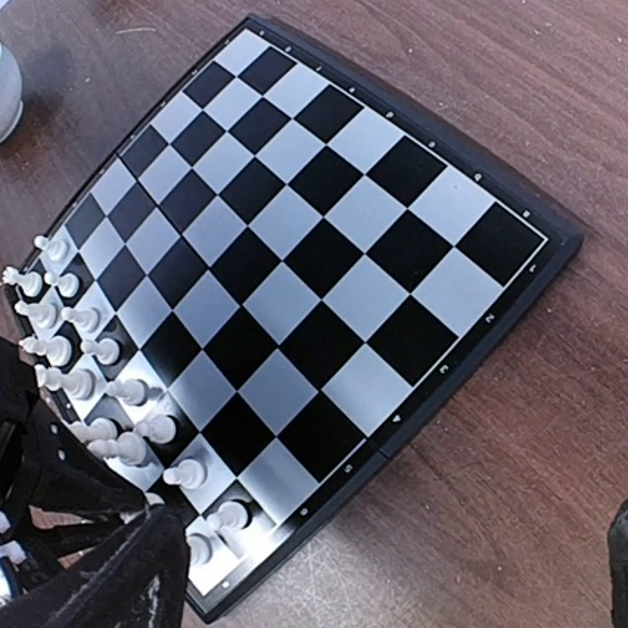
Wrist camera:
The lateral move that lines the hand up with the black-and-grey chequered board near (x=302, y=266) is 0.046 m to the left.
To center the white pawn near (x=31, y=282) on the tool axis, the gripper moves 0.254 m to the left and 0.038 m down.
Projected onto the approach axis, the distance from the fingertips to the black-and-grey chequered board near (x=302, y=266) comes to 0.173 m.
